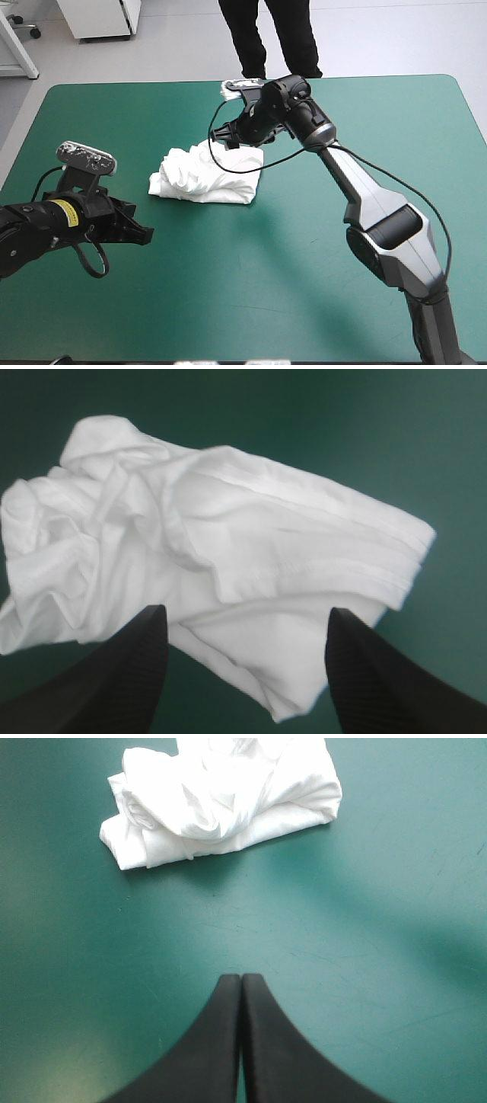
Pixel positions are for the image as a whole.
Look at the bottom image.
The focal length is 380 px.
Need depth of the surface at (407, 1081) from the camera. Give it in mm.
It's roughly 345 mm from the lens.
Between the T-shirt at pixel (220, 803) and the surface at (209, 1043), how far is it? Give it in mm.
It's about 352 mm.
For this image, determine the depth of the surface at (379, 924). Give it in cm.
Depth: 38.8 cm.
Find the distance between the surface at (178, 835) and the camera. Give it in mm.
The surface at (178, 835) sits about 365 mm away.
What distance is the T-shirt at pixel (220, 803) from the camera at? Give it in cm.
The depth is 40.2 cm.
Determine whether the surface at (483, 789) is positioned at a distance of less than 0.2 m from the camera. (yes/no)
no
